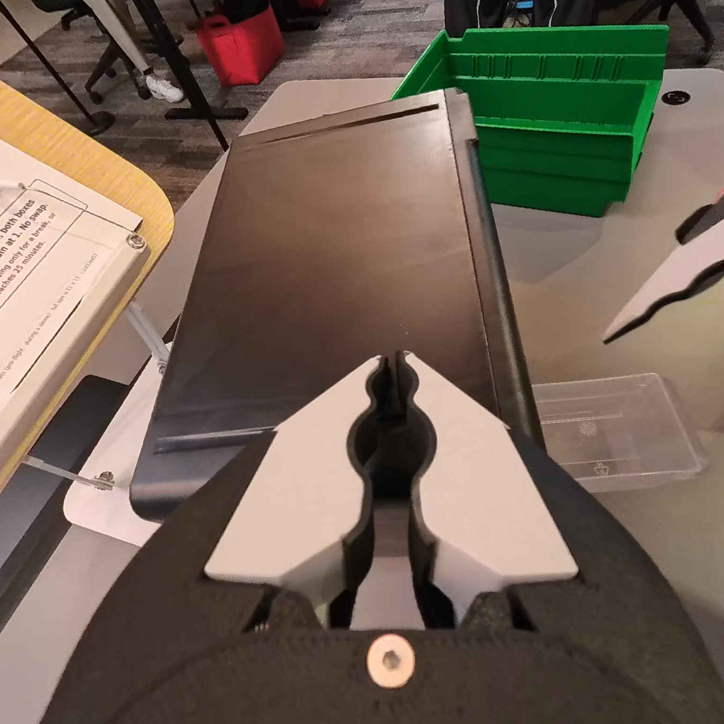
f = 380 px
Query: Camera distance of the spot at (199, 543)?
Result: The depth is 2.7 in.
Query: Camera distance of the spot at (472, 139)?
Result: The depth is 8.7 in.
Query: Camera distance of the spot at (608, 175)?
Result: The depth is 16.0 in.
Query: Camera distance of the spot at (154, 309)?
Result: The depth is 21.8 in.
Query: Camera distance of the spot at (82, 292)?
Result: The depth is 11.8 in.
Query: Camera distance of the spot at (380, 152)?
Result: The depth is 9.3 in.
